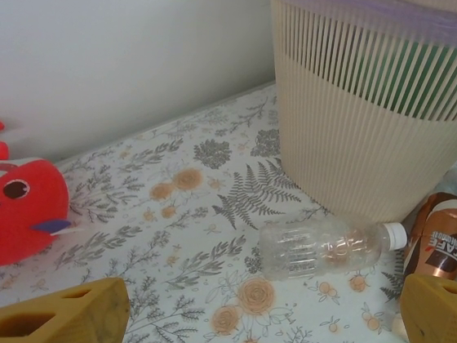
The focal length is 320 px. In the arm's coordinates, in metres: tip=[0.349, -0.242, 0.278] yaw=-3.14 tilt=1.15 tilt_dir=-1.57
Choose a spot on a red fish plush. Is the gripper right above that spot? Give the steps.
Red fish plush: at (24, 205)
Where the gripper would land: below the picture
Offset right in the picture ≈ -0.264 m
Offset up in the picture ≈ 0.164 m
Picture right, in the arm's axes = (cos(yaw), sin(yaw)) = (cos(-3.14), sin(-3.14)) = (-1.000, -0.002)
Picture up, in the arm's axes = (-sin(yaw), cos(yaw)) = (0.002, -1.000)
Move = offset right × picture right + offset up × picture up = -0.264 × (-1.000, -0.002) + 0.164 × (0.002, -1.000) = (0.264, -0.163) m
Goal = tip + move = (0.349, -0.242) + (0.264, -0.163) = (0.613, -0.405) m
Distance to move = √(0.264² + (-0.163)²) = 0.310 m
Lined up (within 0.02 m)? 0.310 ≥ 0.02, so no
